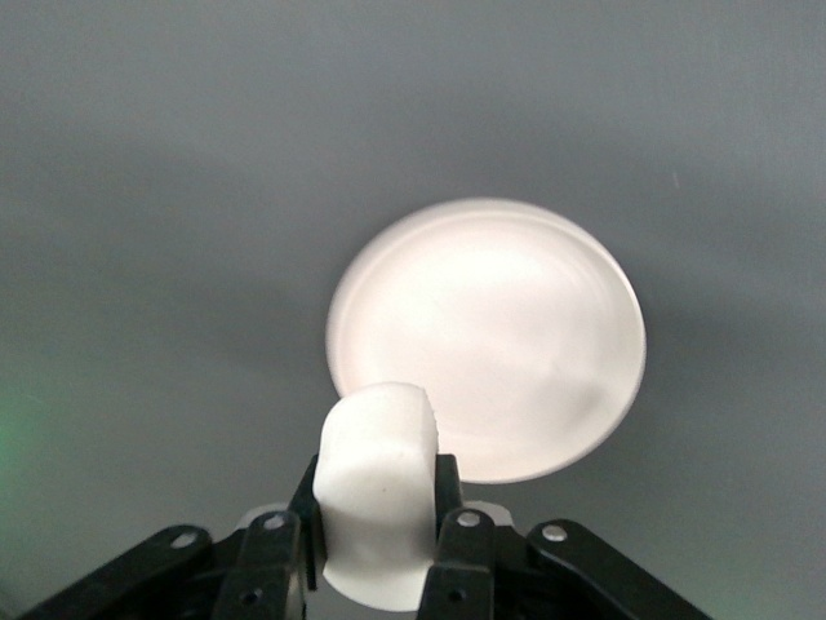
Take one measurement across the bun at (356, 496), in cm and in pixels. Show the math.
True size ≈ 3.2 cm
Edges: (314, 496), (434, 497)
Size in the image = √((434 - 314)² + (497 - 496)²) = 120 px
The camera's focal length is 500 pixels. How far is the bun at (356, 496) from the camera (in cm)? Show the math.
Depth = focal length · true size / size in the image = 500 · 3.2 / 120 = 13.3 cm
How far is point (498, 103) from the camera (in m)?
0.287
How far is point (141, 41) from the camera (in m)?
0.290
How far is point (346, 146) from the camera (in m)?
0.303
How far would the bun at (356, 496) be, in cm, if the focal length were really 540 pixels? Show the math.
Depth = focal length · true size / size in the image = 540 · 3.2 / 120 = 14.4 cm
